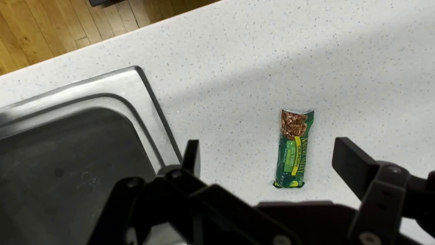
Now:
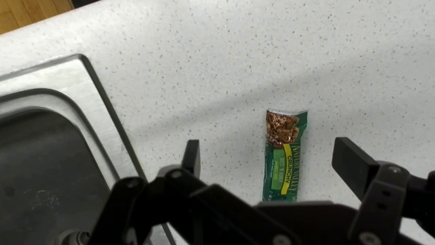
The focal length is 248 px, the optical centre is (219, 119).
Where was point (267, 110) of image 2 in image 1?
[282, 109]
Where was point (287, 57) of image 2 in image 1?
[299, 67]
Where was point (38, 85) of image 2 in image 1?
[103, 91]
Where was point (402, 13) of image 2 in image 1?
[392, 32]
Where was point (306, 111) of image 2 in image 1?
[313, 110]
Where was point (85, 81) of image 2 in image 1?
[140, 87]
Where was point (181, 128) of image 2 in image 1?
[213, 123]
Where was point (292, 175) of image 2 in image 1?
[300, 160]
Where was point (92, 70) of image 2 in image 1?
[145, 78]
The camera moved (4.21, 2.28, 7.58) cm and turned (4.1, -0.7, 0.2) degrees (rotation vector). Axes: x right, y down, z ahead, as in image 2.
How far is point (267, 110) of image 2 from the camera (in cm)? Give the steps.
In image 1: (282, 109)
Lens distortion: small
With the camera's turn undone = (282, 109) rotated by (-4.1, 0.7, -0.2) degrees = (285, 127)
Disparity in x = 285 - 267 = 18 px
Pixels from centre = 285 - 219 = 66 px
Depth = (focal length · move right - pixels from centre · move ahead) / disparity = (248 · 4.21 - 66 · 7.58) / 18 = (1044.08 - 500.28) / 18 = 543.8 / 18 = 30.2 cm
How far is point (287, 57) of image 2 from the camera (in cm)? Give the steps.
In image 1: (299, 67)
Lens distortion: small
With the camera's turn undone = (299, 67) rotated by (-4.1, 0.7, -0.2) degrees = (301, 85)
Disparity in y = 85 - 57 = 28 px
Pixels from centre = 85 - 119 = -34 px
Depth = (focal length · move down - pixels from centre · move ahead) / disparity = (248 · 2.28 - (-34) · 7.58) / 28 = (565.44 - (-257.72)) / 28 = 823.16 / 28 = 29.4 cm
